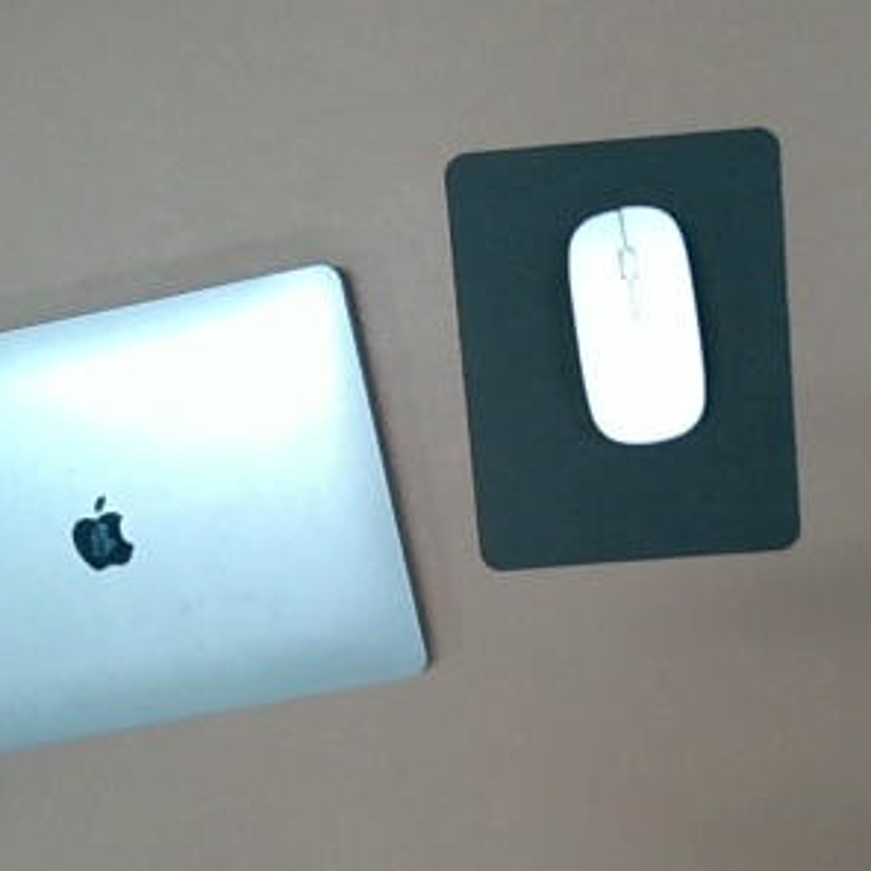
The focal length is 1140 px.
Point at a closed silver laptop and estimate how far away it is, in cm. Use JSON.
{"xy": [104, 516], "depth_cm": 58.1}
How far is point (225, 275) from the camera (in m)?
0.568
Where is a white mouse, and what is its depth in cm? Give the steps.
Position in the image: (637, 328)
Opposite edges: (621, 210), (652, 444)
Apparent size = sqrt((652 - 621)^2 + (444 - 210)^2) = 236 px
True size ≈ 11.3 cm
Distance from the camera = focal length * true size / apparent size = 1140 * 11.3 / 236 = 54.6 cm
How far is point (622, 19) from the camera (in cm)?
54.6
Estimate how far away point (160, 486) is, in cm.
57.8
